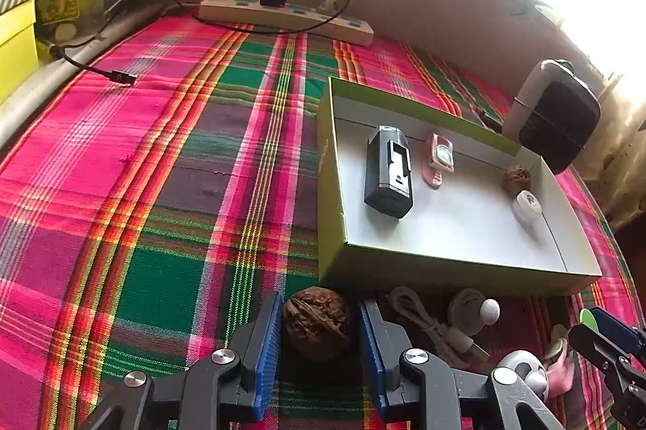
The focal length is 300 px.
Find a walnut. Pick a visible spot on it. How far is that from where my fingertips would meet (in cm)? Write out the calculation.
Where the fingertips would meet: pixel (317, 301), depth ≈ 13.1 cm
Walnut: pixel (316, 317), depth ≈ 10.8 cm
Ahead = object depth − fingertip depth = 10.8 − 13.1 = -2.3 cm
Right of the fingertips ≈ 0.0 cm
Down from the fingertips ≈ 0.1 cm
Total distance = √(ahead² + right² + down²) = √((-2.3)² + 0.0² + 0.1²) = 2.3 cm
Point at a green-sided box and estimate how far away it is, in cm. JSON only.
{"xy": [461, 234], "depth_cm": 18.5}
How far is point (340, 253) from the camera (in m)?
0.114
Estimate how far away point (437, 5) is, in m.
0.399
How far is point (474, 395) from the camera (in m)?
0.064
